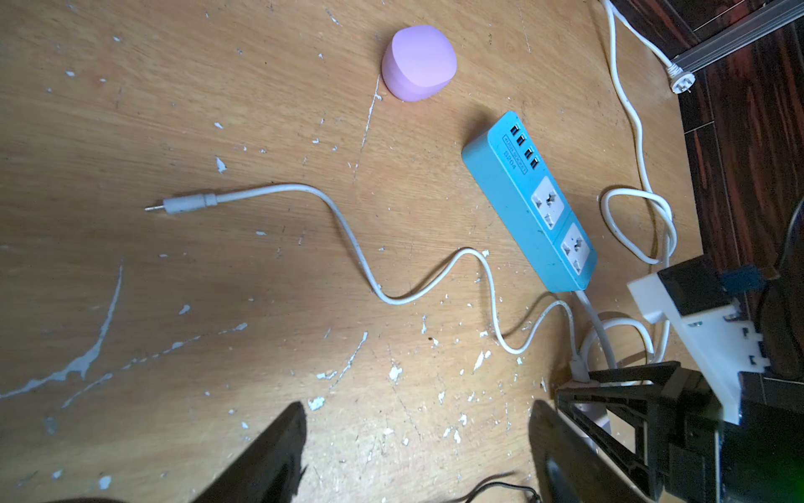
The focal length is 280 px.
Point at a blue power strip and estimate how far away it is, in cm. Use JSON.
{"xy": [503, 161], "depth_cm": 22.1}
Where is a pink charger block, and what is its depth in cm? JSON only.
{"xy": [420, 61], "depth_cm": 19.8}
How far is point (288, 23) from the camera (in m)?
0.179
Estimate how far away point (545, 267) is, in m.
0.257
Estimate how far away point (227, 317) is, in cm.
14.2
